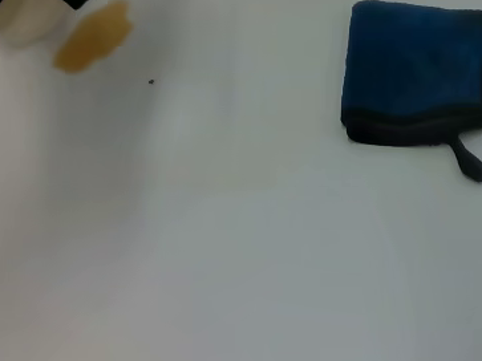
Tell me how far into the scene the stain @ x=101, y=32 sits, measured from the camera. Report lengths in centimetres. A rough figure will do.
63 centimetres.
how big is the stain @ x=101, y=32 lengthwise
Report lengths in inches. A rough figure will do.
3 inches.
